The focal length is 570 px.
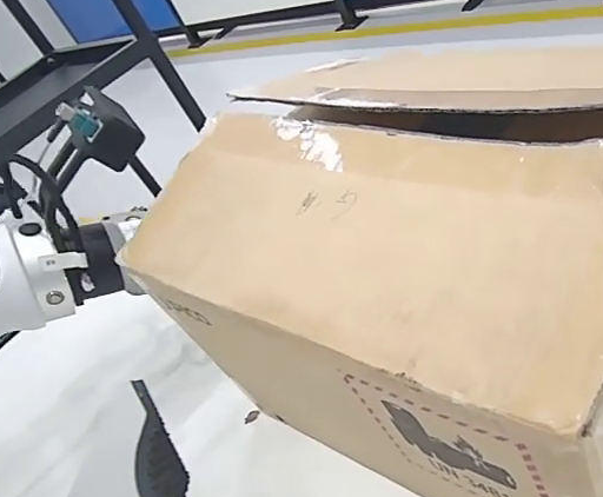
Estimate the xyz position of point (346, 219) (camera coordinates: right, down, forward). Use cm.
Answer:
(2.0, -1.2, 26.9)

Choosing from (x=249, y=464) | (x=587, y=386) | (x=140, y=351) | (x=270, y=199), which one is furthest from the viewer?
(x=140, y=351)

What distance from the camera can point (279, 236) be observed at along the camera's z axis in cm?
29.1

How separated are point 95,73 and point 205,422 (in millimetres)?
600

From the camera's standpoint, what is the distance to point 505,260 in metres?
0.203

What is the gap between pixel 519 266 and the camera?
198mm

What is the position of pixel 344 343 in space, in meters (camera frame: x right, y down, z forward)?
(0.016, 0.038, 0.228)

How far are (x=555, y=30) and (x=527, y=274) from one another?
2.341m

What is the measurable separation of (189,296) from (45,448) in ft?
1.106

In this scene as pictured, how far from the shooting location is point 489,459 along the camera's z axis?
0.685ft

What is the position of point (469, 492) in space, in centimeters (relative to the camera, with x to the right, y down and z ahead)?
(7.8, 12.0, 26.0)

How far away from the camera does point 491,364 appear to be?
7.22 inches

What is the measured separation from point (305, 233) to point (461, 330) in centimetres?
10.4

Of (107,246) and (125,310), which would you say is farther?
(125,310)

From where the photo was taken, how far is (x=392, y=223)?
250 mm

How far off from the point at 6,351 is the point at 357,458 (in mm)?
509

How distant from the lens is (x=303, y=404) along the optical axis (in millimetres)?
341

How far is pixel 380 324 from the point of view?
22.2cm

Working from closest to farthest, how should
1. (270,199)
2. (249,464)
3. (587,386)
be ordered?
(587,386) → (270,199) → (249,464)

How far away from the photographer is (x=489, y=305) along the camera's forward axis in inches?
7.78

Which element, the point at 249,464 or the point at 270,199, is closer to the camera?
the point at 270,199

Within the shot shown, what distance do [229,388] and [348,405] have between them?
0.244 meters
